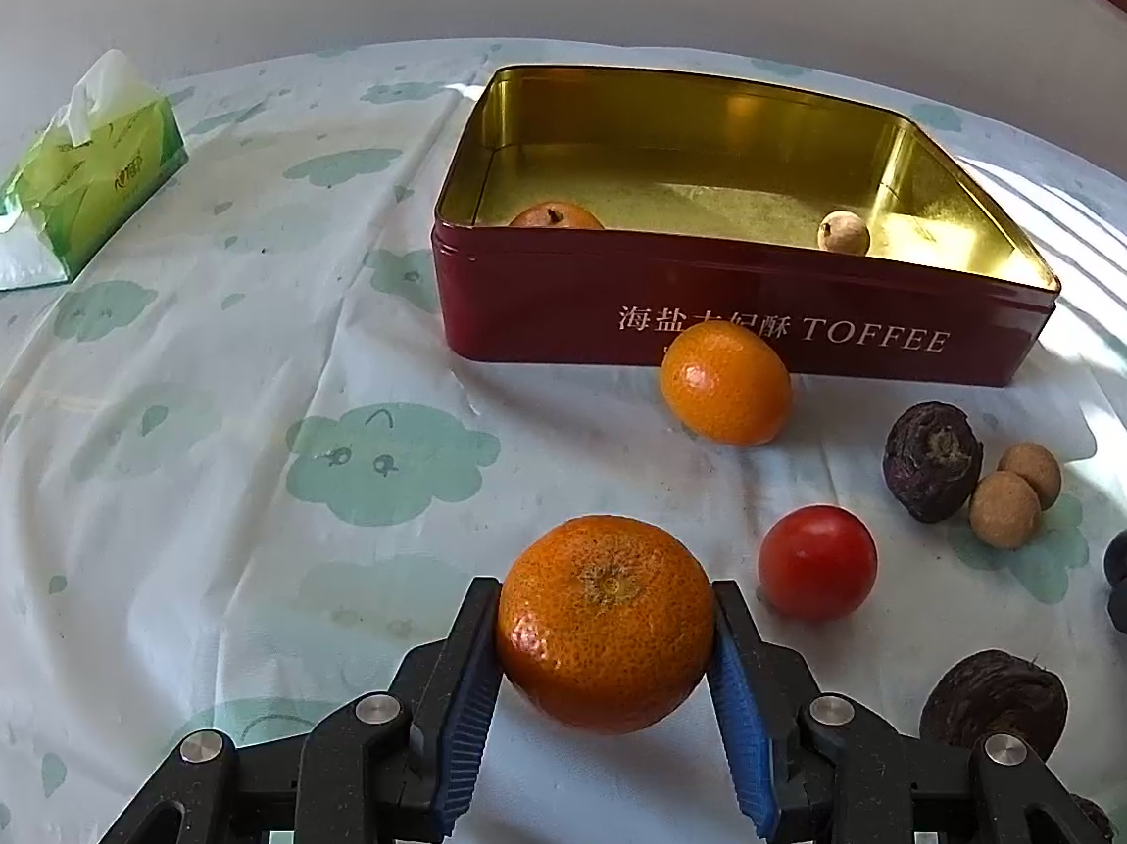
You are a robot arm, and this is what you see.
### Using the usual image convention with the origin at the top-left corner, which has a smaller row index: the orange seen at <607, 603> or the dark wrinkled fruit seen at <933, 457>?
the dark wrinkled fruit

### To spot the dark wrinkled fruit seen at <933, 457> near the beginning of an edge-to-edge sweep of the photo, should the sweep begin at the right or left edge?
right

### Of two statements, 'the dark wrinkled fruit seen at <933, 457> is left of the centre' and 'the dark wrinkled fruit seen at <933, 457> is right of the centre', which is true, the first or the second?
the second

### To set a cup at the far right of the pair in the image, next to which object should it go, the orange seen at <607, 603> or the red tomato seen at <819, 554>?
the red tomato

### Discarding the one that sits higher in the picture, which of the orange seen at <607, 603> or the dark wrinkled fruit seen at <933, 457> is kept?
the orange

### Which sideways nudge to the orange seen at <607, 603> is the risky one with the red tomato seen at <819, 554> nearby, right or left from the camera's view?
right

